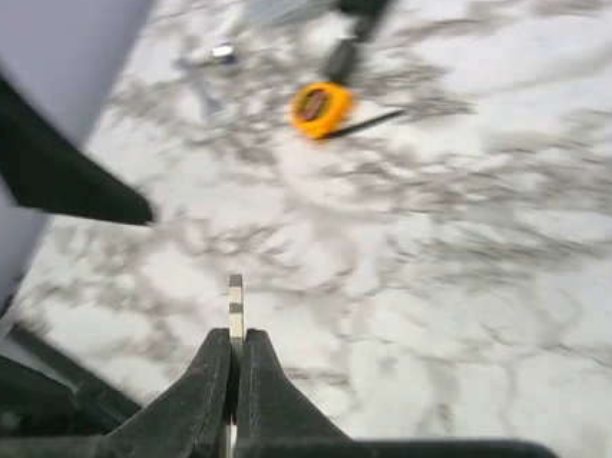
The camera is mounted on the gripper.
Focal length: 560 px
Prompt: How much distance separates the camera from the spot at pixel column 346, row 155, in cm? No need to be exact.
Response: 57 cm from the camera.

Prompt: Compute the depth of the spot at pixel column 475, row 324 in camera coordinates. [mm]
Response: Estimated at 444 mm.

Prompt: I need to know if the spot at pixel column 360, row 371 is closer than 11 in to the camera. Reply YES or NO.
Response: NO

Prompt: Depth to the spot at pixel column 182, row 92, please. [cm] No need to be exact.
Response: Around 75 cm.

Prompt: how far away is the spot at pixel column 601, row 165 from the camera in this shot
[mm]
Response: Its depth is about 445 mm.

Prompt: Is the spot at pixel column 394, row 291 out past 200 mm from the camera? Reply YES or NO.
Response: YES

